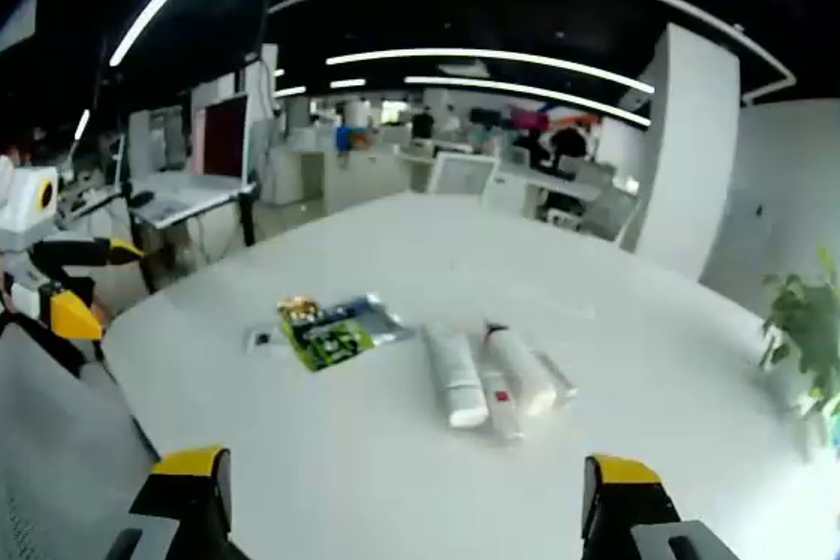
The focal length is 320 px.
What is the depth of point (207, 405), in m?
0.306
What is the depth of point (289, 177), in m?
3.262
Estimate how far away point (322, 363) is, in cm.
38.3
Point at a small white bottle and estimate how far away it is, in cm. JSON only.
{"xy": [449, 354], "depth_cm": 37.7}
